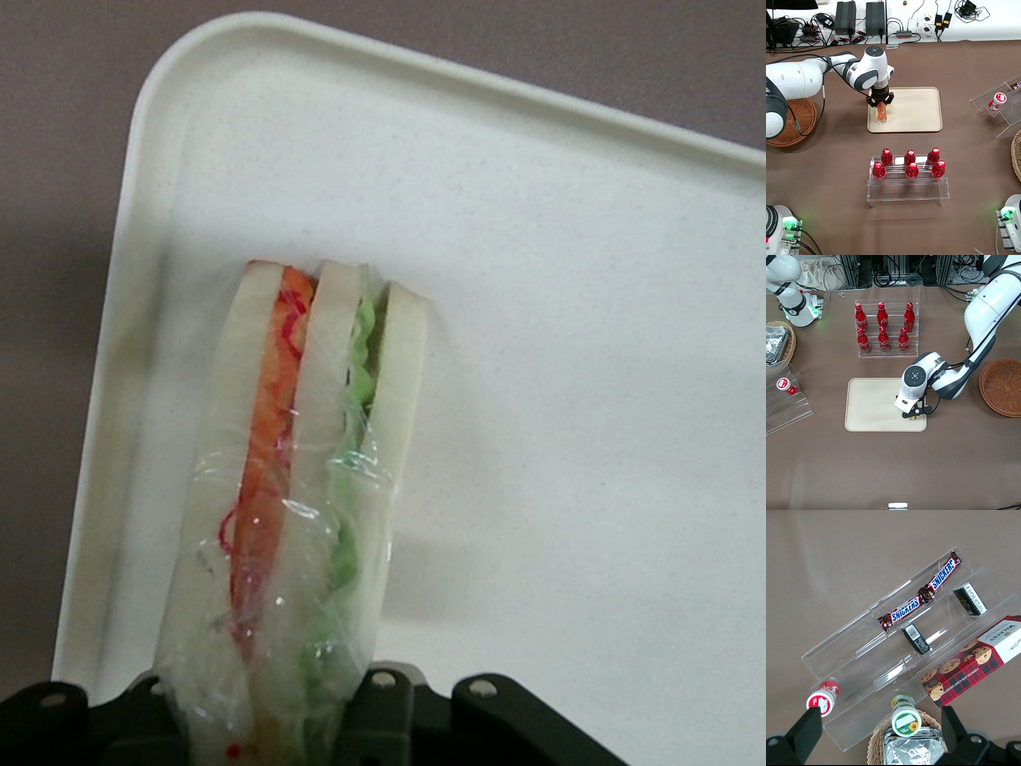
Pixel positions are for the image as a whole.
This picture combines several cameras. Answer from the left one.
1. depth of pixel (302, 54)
6.5 inches
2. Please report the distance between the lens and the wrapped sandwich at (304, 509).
4.6 inches
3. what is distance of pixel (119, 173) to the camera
6.8 inches
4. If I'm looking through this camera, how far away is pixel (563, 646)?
8.2 inches
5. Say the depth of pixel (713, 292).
7.2 inches
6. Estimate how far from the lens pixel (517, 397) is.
7.4 inches
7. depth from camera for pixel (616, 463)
7.6 inches
